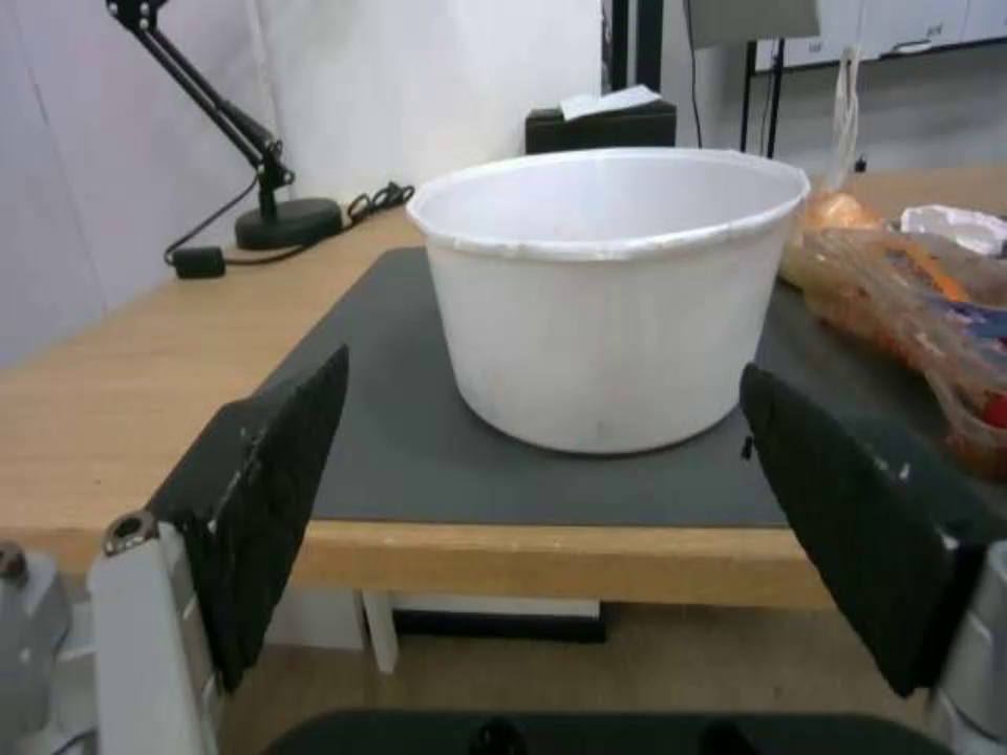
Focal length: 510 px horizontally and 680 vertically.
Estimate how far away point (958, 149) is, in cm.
260.2
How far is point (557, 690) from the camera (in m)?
1.055
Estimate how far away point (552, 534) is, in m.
0.238
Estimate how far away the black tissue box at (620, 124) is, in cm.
64.6
